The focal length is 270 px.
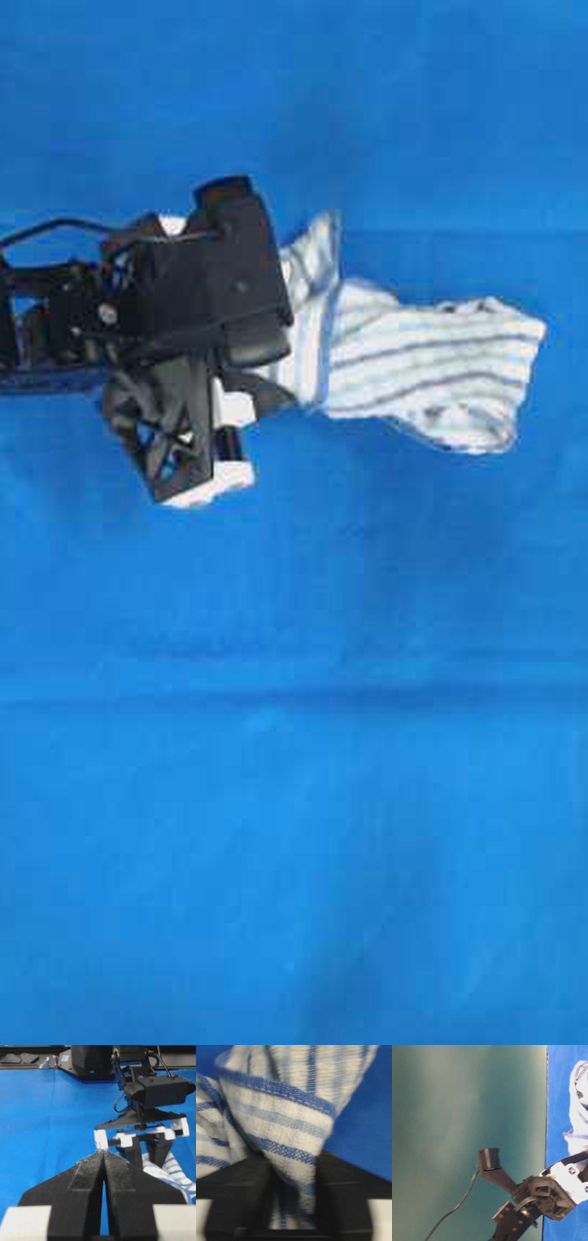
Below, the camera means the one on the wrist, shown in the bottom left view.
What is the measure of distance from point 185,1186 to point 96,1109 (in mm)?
272

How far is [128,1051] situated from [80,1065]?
344 millimetres

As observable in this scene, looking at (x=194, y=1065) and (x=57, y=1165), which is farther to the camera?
(x=194, y=1065)

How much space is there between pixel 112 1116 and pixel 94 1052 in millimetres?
206

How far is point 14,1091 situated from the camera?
0.66 m

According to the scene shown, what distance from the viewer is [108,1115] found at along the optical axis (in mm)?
581

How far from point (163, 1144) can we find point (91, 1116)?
0.760 feet

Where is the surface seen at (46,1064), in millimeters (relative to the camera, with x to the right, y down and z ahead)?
(-139, -213, 723)

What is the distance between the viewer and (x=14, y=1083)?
68.3 centimetres

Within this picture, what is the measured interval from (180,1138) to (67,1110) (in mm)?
251

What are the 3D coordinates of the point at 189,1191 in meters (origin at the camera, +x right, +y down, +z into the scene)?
(0.143, 0.076, 0.411)

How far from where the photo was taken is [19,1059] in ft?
2.65

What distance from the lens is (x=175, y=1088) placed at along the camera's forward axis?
1.023ft

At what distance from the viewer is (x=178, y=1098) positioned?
0.32 meters

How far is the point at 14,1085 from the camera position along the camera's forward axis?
67.8 centimetres

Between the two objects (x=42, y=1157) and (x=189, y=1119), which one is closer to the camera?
(x=42, y=1157)

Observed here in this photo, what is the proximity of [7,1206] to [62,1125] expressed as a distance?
213 mm

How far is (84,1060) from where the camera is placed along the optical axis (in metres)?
0.69

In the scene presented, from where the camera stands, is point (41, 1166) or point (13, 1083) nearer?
point (41, 1166)

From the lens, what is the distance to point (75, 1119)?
572mm

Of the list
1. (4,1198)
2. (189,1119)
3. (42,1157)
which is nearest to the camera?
(4,1198)

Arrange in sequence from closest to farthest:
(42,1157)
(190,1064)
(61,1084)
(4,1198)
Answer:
1. (4,1198)
2. (42,1157)
3. (61,1084)
4. (190,1064)

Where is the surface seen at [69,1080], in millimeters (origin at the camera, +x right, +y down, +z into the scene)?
(-75, -165, 698)
